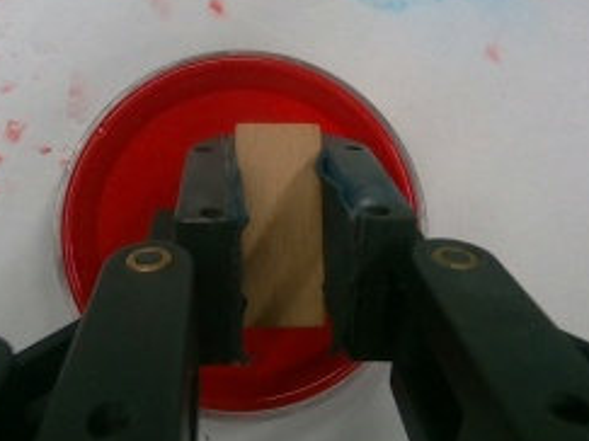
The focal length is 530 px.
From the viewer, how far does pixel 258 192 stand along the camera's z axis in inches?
3.90

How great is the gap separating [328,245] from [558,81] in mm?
83

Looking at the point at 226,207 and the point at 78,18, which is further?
the point at 78,18

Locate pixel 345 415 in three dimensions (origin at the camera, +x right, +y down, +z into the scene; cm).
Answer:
(1.1, 4.5, 12.3)

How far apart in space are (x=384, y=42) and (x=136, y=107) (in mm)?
64

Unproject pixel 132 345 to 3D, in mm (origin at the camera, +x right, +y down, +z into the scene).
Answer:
(-19, 15, 60)

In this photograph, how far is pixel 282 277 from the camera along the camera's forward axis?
0.329 ft

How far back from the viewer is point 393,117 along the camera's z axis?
13.3 cm

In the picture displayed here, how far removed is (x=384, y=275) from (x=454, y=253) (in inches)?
0.43

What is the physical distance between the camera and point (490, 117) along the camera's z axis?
0.135m

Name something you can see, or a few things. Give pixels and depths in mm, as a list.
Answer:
- red dish (134, 168): 112 mm
- small wooden block (282, 226): 100 mm

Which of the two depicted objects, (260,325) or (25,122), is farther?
(25,122)

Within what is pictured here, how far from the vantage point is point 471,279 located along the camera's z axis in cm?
7.6

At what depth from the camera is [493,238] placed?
13.2 centimetres

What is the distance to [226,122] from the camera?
0.380 feet

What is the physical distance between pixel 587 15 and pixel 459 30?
0.034m

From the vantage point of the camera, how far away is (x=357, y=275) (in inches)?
3.31

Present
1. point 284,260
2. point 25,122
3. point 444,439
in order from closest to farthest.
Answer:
point 444,439, point 284,260, point 25,122
